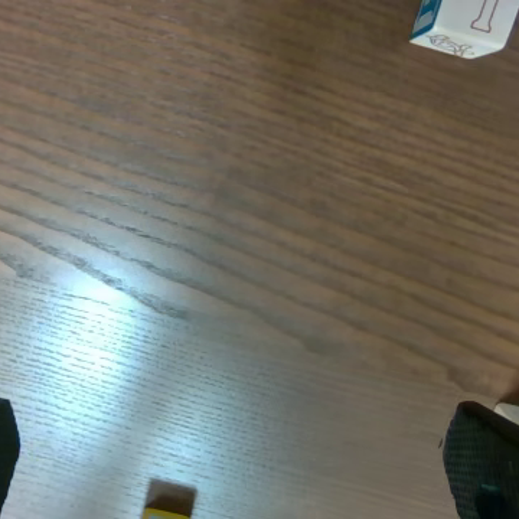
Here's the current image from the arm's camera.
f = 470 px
Prompt: how far sideways is the cube located at (462, 28) from the tool tip
A) 9.4cm right B) 9.4cm left
Response: A)

Prompt: Relative to the claw's center line in the wrist camera, how far up or down is the cube located at (462, 28)?
A) 7.4cm up B) 7.4cm down
Response: A)

Prompt: Still short of the cube located at (462, 28) after the jaws advance 9.2cm straight ahead?
A) Yes B) No
Response: A)

